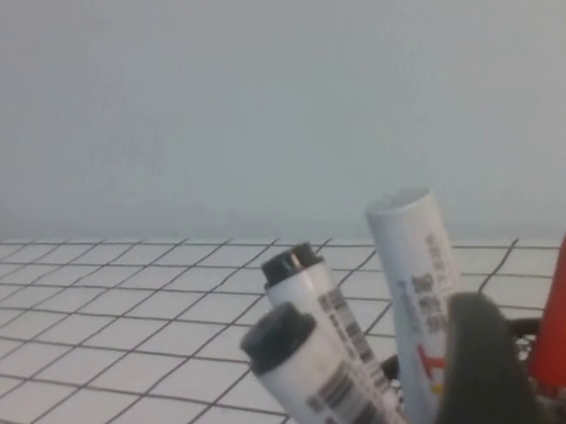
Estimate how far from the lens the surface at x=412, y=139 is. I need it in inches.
roughly 21.2in
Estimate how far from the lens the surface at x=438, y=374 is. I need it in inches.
roughly 6.4in
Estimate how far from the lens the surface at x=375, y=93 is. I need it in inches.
roughly 21.2in
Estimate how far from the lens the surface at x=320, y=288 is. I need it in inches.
roughly 6.9in
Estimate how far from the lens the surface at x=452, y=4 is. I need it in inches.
roughly 19.2in
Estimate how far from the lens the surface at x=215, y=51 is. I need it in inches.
roughly 23.2in
